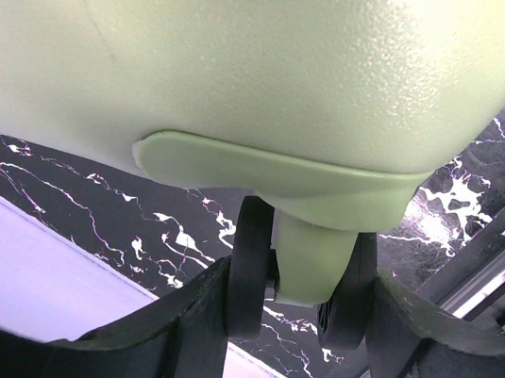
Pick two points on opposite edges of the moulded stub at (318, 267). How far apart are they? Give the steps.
Actual size: about 2.1 cm
Edges: (276, 255), (342, 274)
Apparent size = sqrt((342 - 276)^2 + (274 - 255)^2) = 69 px
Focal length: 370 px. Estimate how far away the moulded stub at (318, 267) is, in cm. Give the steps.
Depth = focal length * actual size / apparent size = 370 * 2.1 / 69 = 11.3 cm
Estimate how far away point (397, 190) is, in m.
0.084
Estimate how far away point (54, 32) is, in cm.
6.4
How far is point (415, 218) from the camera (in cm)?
31.0
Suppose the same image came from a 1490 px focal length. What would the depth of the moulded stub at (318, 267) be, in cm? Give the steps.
Depth = focal length * actual size / apparent size = 1490 * 2.1 / 69 = 45.3 cm
